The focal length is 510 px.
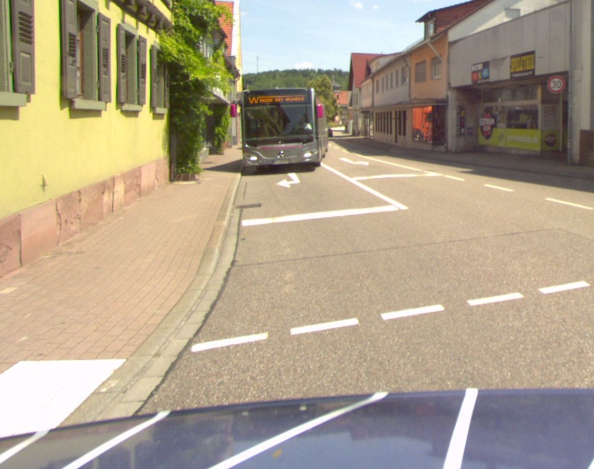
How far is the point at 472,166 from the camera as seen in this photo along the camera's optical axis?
20.0 m

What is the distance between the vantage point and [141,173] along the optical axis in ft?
41.0

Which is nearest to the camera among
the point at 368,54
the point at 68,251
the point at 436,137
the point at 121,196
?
the point at 68,251

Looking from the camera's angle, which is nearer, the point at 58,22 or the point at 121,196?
the point at 58,22

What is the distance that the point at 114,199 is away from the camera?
10549mm

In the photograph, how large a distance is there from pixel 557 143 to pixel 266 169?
1228 cm

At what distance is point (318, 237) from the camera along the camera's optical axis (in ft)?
27.4

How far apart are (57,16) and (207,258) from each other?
3.59 m

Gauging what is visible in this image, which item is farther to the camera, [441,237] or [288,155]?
[288,155]

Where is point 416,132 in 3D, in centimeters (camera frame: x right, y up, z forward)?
(784, 658, 3357)

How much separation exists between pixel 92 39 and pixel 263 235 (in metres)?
3.93

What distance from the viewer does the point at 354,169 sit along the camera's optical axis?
1955cm

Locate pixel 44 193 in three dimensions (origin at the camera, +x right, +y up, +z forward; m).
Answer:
(-2.83, 0.58, 7.57)

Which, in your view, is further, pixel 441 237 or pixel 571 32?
pixel 571 32

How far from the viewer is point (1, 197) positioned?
21.5ft

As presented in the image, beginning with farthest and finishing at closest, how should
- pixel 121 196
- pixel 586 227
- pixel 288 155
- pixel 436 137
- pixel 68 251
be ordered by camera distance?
pixel 436 137 > pixel 288 155 > pixel 121 196 > pixel 68 251 > pixel 586 227

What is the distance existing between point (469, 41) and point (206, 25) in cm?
1415

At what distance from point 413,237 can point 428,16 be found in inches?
1052

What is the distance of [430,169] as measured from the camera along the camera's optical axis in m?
19.0

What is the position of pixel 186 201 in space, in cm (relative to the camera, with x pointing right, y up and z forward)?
(-220, 80, 1282)

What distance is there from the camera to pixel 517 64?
18.8 m

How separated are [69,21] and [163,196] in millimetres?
5876

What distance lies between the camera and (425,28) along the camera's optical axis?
32.0m
